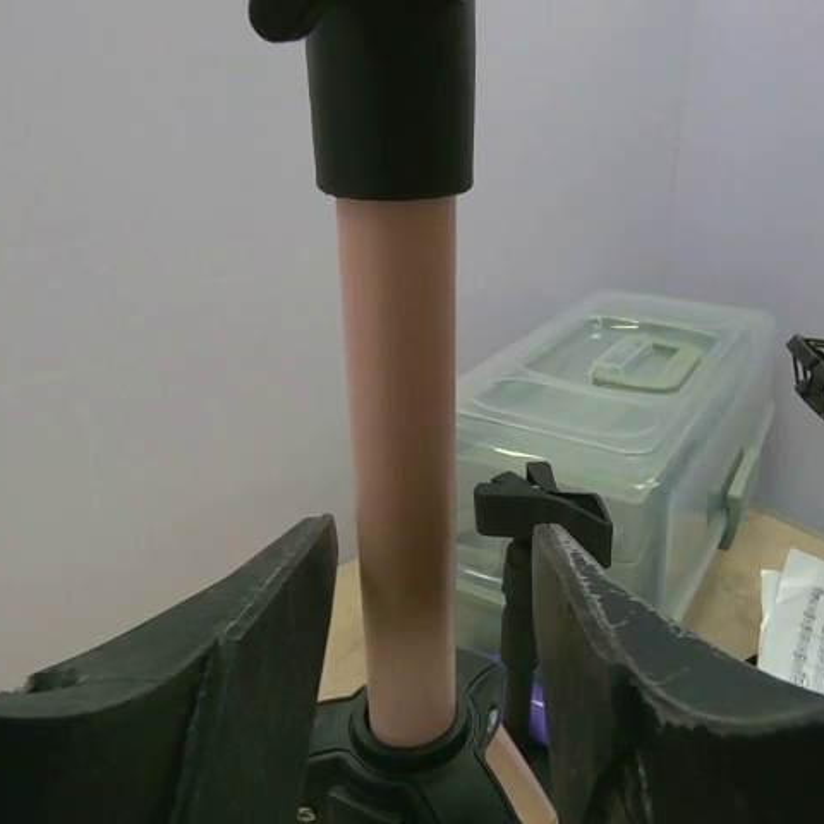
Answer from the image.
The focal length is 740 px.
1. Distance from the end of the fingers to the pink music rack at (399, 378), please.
roughly 4.2 centimetres
